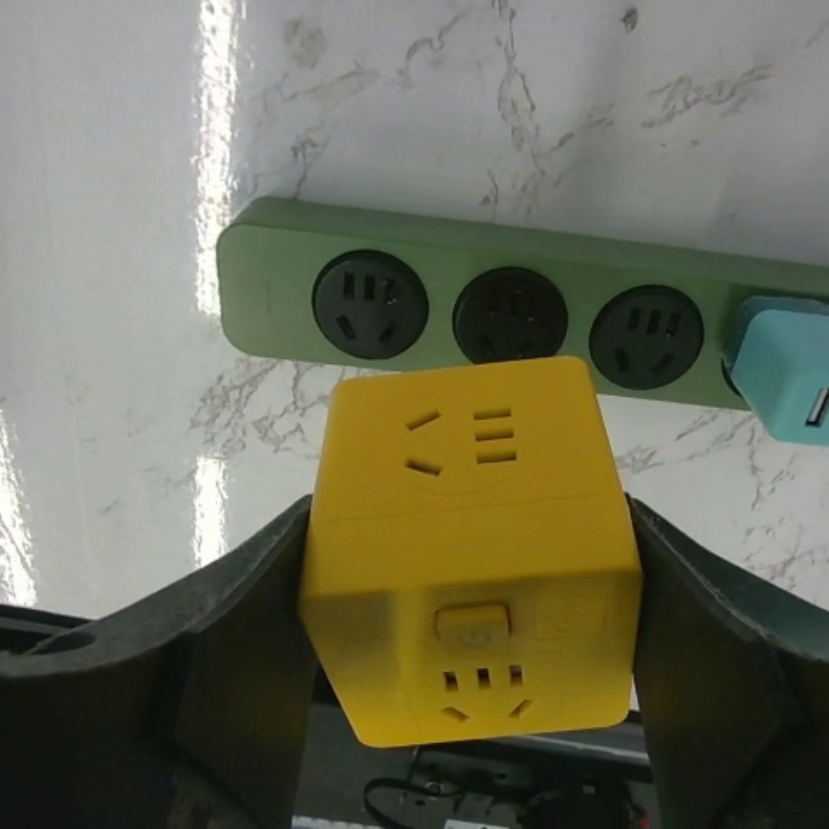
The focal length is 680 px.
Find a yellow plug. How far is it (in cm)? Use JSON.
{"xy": [472, 586], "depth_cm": 11.3}
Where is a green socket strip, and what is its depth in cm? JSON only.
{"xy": [299, 263], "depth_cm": 20.7}
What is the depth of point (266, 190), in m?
0.22
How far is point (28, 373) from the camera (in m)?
0.26
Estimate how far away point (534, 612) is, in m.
0.12
